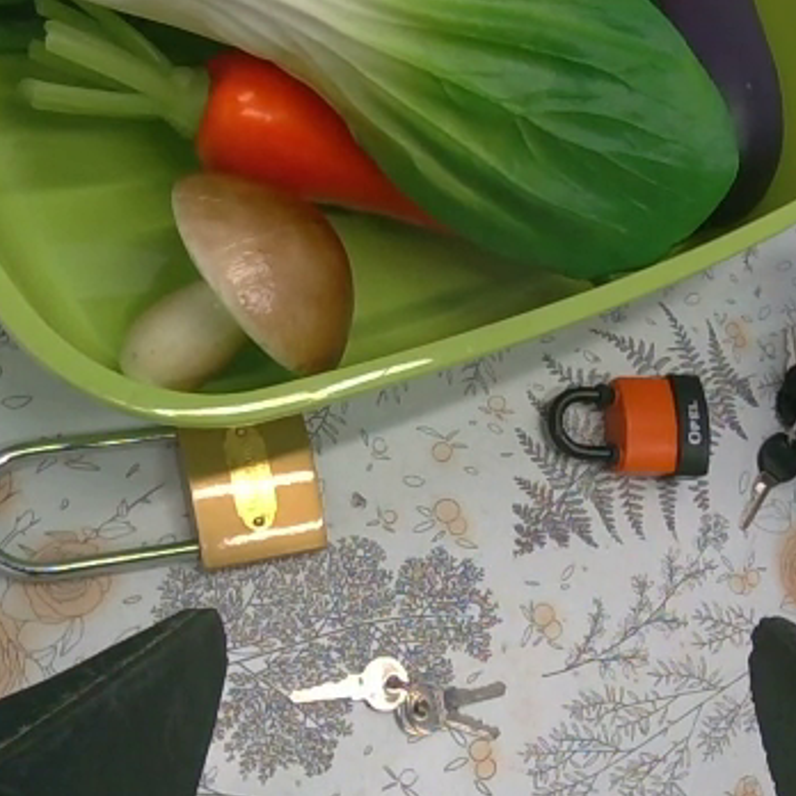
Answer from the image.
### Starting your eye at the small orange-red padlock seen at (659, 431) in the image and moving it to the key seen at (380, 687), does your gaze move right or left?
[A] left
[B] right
A

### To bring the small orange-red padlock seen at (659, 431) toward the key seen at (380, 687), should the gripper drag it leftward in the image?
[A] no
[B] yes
B

